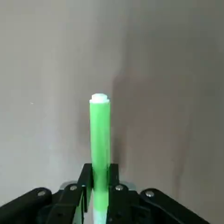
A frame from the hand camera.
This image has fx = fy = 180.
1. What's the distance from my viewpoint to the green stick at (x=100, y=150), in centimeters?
Approximately 14.0 centimeters.
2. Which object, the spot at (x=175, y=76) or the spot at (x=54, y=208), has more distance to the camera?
That would be the spot at (x=175, y=76).
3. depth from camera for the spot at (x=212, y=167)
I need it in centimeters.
It's 20.6 centimeters away.
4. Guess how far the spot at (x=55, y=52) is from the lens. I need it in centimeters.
About 19.5 centimeters from the camera.
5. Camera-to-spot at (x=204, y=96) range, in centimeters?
Estimated at 19.6 centimeters.
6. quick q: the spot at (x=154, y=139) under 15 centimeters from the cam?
no
